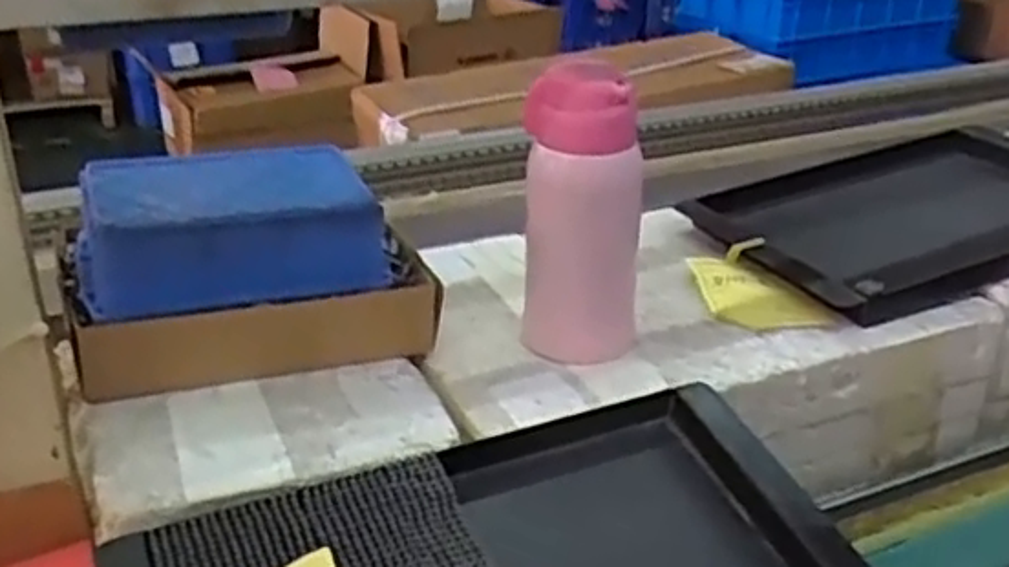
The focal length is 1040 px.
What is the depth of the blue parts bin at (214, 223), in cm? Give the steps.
Endpoints: (74, 251), (382, 211)
Physical span ≈ 21.4 cm
Apparent span = √((382 - 74)² + (251 - 211)²) = 311 px
Distance = focal length · physical span / apparent span = 1040 · 21.4 / 311 = 71.6 cm
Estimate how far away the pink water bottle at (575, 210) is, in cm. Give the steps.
Endpoints: (584, 58), (581, 363)
Physical span ≈ 20.8 cm
Apparent span = √((584 - 581)² + (363 - 58)²) = 305 px
Distance = focal length · physical span / apparent span = 1040 · 20.8 / 305 = 70.9 cm
